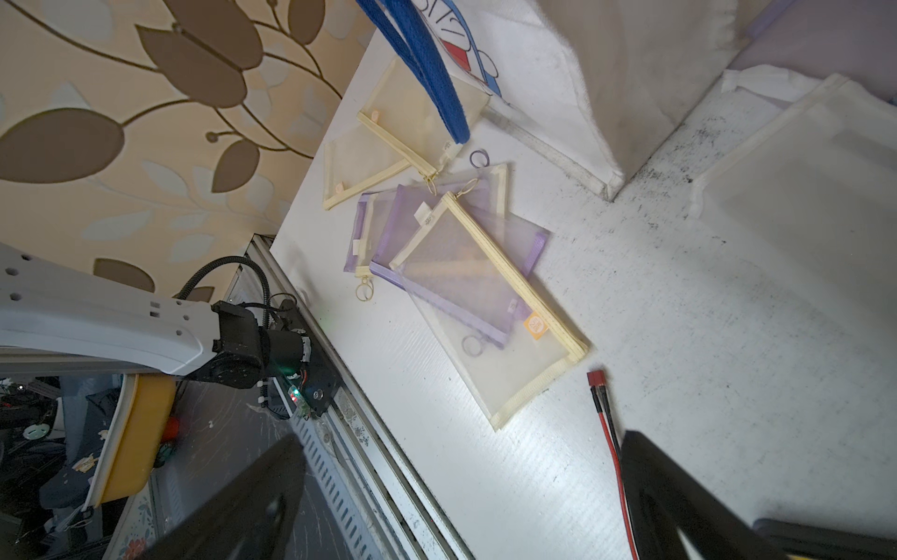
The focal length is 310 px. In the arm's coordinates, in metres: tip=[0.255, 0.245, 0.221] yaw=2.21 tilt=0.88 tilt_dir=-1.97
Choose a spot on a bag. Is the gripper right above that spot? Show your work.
Bag: pixel (453, 263)
Where the gripper would land: (586, 396)
Error right in the picture ≈ -0.134 m
Error up in the picture ≈ 0.132 m
Picture right, in the arm's axes = (cos(yaw), sin(yaw)) = (cos(2.21), sin(2.21)) = (-0.597, 0.803)
Picture up, in the arm's axes = (-sin(yaw), cos(yaw)) = (-0.803, -0.597)
Move = error right × picture right + error up × picture up = -0.134 × (-0.597, 0.803) + 0.132 × (-0.803, -0.597) = (-0.026, -0.186) m
Goal = tip + move = (0.255, 0.245) + (-0.026, -0.186) = (0.229, 0.059) m
Distance to move = √((-0.026)² + (-0.186)²) = 0.188 m
Lined up (within 0.02 m)? 0.188 ≥ 0.02, so no
